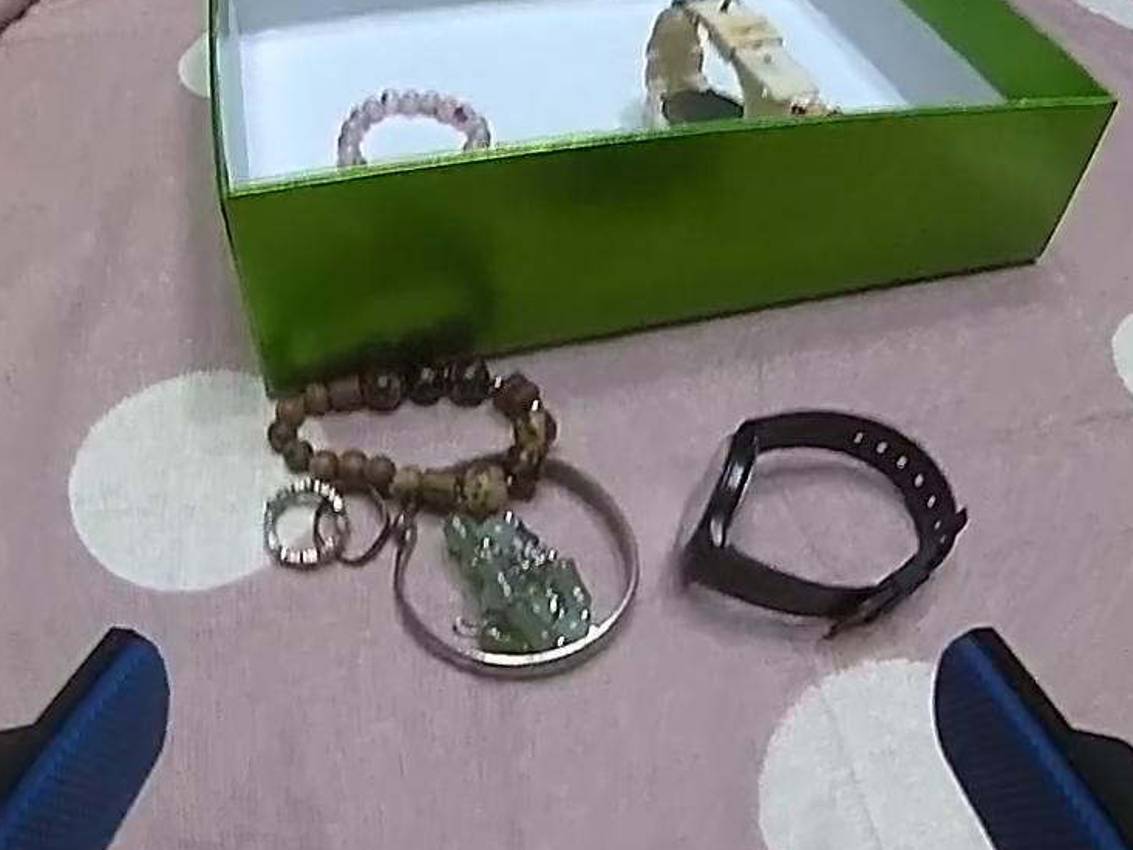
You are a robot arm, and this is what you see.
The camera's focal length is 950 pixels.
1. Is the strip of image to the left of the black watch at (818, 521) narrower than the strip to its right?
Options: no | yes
no
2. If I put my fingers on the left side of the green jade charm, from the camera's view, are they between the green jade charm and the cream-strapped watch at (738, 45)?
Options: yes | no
no
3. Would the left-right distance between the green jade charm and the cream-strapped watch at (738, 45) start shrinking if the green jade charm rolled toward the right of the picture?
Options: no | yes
yes
